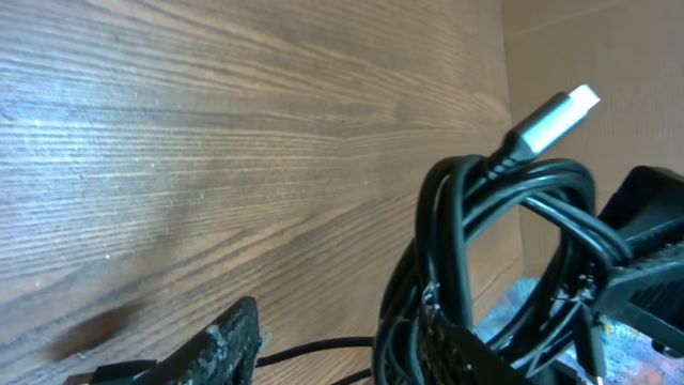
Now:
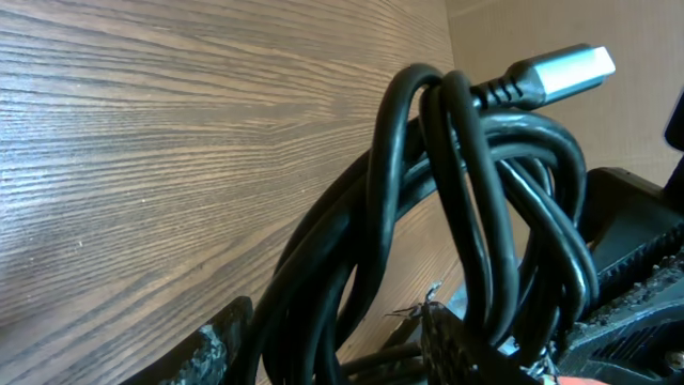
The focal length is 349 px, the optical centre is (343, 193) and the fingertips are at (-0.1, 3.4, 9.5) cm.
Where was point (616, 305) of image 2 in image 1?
[650, 257]
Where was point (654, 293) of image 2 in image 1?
[682, 251]
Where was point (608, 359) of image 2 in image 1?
[645, 309]
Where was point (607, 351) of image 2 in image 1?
[644, 299]
